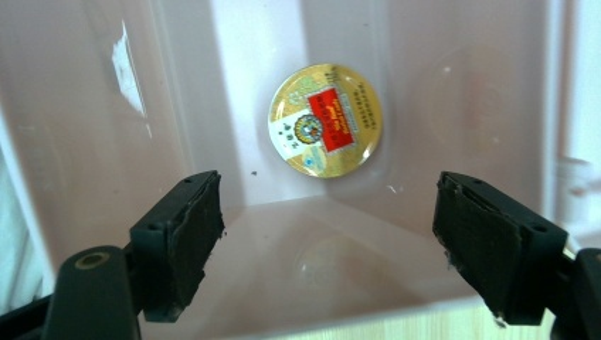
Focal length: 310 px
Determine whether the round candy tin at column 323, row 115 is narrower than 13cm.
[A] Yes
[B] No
[A] Yes
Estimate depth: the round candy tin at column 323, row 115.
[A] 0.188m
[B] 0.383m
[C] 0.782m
[A] 0.188m
